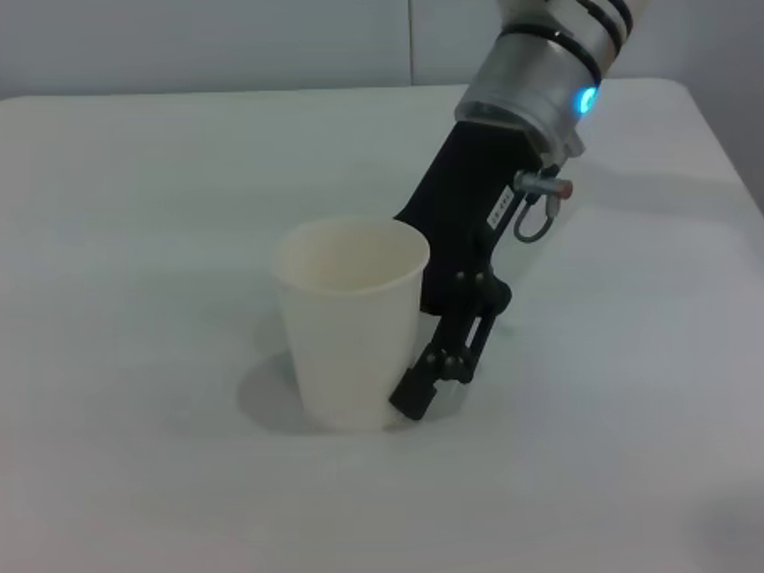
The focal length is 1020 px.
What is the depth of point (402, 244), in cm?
45.4
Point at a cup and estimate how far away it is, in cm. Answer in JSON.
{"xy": [350, 271], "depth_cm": 46.5}
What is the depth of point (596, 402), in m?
0.477
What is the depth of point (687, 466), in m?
0.436
